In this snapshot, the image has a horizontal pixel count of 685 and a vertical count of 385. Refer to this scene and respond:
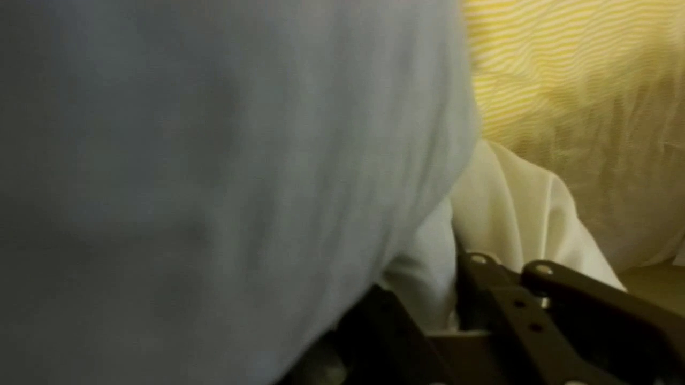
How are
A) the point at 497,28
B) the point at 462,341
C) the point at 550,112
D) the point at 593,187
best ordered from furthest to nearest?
the point at 593,187 → the point at 550,112 → the point at 497,28 → the point at 462,341

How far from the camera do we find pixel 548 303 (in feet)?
0.369

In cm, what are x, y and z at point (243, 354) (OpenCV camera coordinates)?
(-2.2, 3.5, 8.6)

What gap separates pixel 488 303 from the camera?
9.8 cm

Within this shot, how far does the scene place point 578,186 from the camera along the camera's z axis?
676 mm

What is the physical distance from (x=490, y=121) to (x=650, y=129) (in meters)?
0.379

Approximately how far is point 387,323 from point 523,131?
45.8 cm

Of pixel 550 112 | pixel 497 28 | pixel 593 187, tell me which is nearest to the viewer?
pixel 497 28

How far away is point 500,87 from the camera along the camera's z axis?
0.407 m

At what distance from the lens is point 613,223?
0.883 metres

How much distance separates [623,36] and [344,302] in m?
0.486

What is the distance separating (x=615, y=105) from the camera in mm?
533

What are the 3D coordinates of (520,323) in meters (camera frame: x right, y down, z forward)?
(0.040, 0.029, 0.089)

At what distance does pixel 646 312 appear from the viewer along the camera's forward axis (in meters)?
0.099

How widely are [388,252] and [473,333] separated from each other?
1.42 inches

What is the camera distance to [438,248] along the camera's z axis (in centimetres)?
12.9

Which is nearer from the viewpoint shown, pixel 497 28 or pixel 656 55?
pixel 497 28

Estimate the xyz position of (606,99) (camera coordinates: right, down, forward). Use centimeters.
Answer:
(34.0, -12.4, 51.2)

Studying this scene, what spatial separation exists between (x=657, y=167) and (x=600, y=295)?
846mm

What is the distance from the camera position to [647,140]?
0.659 metres

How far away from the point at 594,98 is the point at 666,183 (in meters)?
0.513

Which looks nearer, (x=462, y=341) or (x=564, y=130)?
(x=462, y=341)

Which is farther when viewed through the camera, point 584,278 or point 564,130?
point 564,130
